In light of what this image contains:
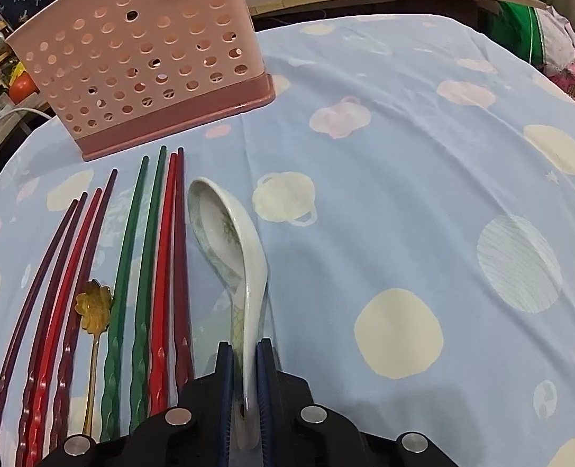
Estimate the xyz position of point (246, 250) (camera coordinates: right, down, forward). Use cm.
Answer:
(-1.7, 0.7, 13.5)

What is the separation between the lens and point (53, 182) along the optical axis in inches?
9.67

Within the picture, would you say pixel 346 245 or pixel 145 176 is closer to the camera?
pixel 346 245

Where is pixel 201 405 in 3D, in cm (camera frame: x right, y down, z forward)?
(-2.3, 4.7, 7.8)

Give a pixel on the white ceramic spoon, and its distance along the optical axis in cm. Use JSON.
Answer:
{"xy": [237, 254], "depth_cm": 14.3}

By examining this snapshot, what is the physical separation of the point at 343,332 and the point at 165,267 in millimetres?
89

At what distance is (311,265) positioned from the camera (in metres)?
0.141

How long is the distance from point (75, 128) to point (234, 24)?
0.534ft

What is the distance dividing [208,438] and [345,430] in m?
0.034

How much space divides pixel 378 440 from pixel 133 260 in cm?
14.9

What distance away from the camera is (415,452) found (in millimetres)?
60

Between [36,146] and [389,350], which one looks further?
[36,146]

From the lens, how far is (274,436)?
6.8 cm

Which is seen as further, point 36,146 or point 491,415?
point 36,146

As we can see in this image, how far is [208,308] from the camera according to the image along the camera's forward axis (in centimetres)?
13.7

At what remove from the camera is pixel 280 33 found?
0.359 metres

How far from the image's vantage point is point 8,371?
0.432 feet

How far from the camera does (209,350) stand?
0.125 metres
